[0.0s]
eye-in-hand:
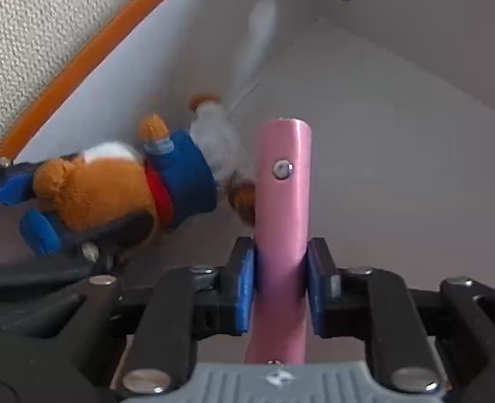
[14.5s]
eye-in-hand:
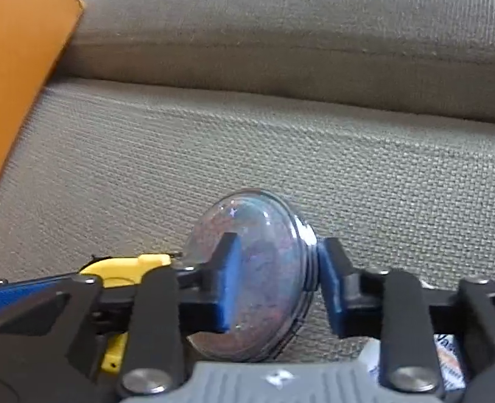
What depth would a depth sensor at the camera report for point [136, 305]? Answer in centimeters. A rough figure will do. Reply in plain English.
Around 8cm.
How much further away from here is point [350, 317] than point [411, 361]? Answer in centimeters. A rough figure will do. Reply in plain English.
Approximately 3cm.
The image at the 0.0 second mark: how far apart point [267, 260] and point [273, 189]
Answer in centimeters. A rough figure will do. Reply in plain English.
2cm or so.
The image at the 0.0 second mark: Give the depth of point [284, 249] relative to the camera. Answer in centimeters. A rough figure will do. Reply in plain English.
About 12cm.
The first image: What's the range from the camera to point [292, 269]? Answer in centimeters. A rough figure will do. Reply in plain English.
12cm.
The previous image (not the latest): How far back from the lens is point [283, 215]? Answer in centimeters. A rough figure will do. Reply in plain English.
Around 12cm.
